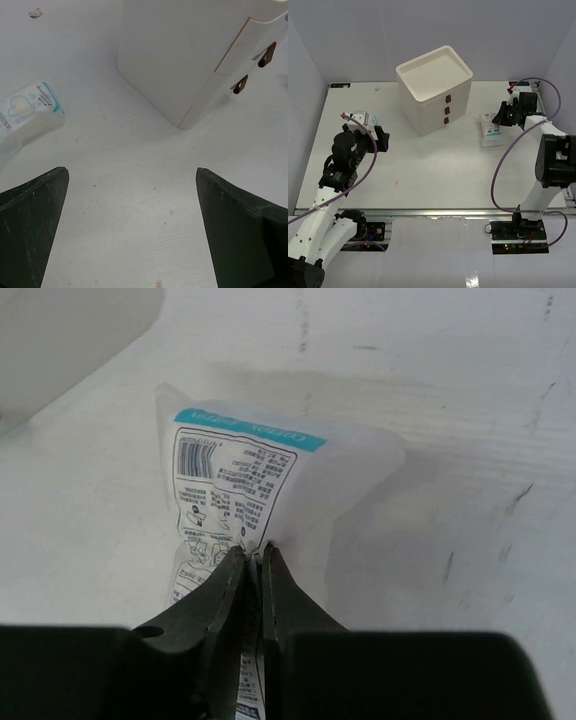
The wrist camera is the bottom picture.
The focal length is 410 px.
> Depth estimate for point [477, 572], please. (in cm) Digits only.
18.7
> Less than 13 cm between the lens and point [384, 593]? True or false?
False
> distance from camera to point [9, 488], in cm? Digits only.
28.6
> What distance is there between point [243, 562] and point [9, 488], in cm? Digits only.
24.7
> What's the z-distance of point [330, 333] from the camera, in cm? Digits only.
20.1
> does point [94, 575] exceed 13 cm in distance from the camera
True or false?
True
